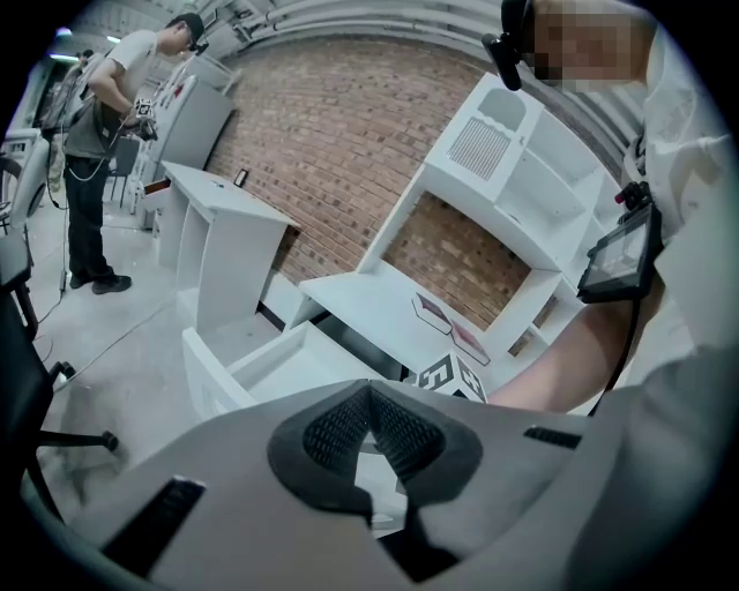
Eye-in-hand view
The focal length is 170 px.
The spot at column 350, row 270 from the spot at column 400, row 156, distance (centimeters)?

It comes to 75.3 cm.

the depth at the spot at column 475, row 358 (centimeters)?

62.3 cm, roughly.

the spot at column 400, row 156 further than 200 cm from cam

no

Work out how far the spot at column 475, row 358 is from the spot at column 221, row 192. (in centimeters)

153.6 cm

